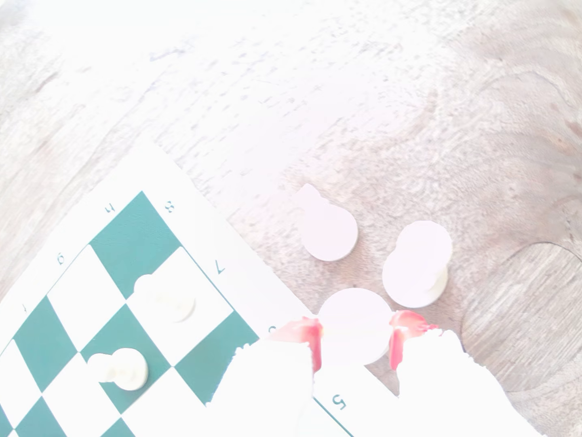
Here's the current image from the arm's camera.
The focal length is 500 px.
**Which one is more distant from the lens: point (90, 397) or point (34, 171)?**
Point (34, 171)

**the depth at point (271, 83), in centimeters? No need to be exact.**
Approximately 23 cm

**Give me the range from the camera to point (375, 151). (in centimeters) No need to be exact.**
Approximately 21 cm

**If I'm looking through this camera, how far away is point (521, 70), in centimeters? No need to be exact.**
Approximately 21 cm

**What's the depth to point (124, 218), in centimeters? No need to be exact.**
Approximately 22 cm

